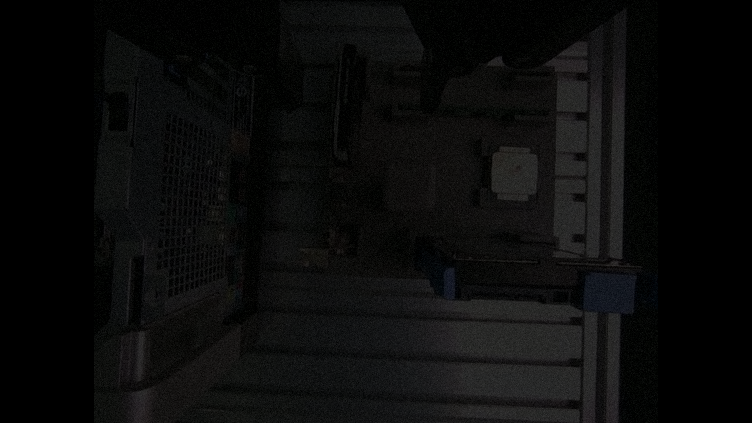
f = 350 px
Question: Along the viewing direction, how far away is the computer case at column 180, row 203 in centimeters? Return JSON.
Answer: {"result_cm": 21.8}

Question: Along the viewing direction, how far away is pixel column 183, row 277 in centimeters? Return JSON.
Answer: {"result_cm": 22.3}

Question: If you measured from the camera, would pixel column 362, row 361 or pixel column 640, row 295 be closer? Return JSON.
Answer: {"result": "pixel column 640, row 295"}

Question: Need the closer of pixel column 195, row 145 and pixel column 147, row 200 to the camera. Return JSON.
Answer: {"result": "pixel column 147, row 200"}

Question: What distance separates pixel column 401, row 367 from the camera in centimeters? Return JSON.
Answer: {"result_cm": 33.3}

